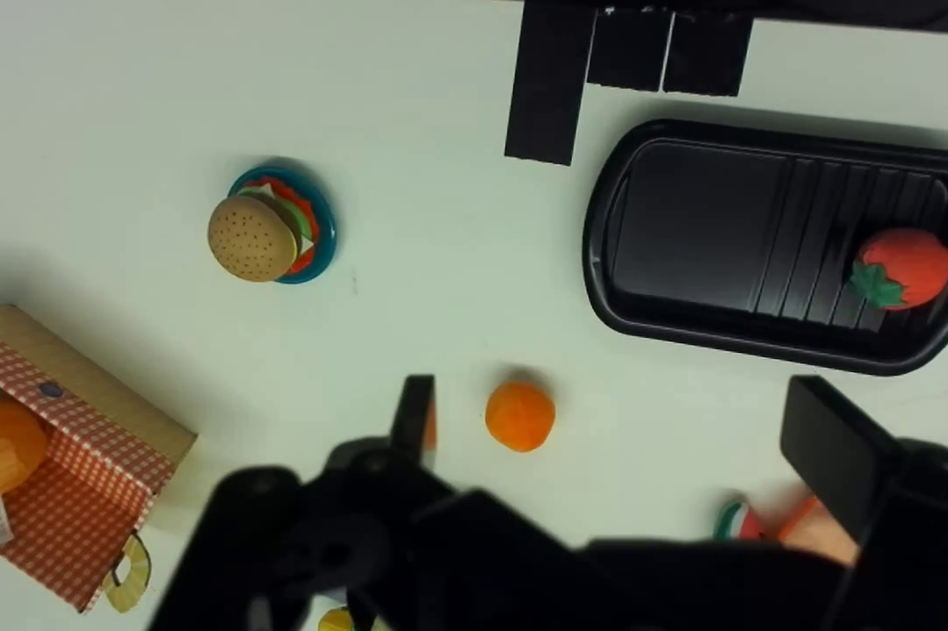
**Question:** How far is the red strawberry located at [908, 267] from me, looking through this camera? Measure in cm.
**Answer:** Maybe 40.3 cm.

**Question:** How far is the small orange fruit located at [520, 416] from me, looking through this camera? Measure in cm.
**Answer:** Maybe 50.6 cm.

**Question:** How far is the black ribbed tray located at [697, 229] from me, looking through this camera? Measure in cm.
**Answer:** Maybe 46.8 cm.

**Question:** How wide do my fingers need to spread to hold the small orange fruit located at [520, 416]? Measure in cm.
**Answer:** I'd say 5.4 cm.

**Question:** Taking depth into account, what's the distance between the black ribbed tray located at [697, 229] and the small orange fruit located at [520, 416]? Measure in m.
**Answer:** About 0.193 m apart.

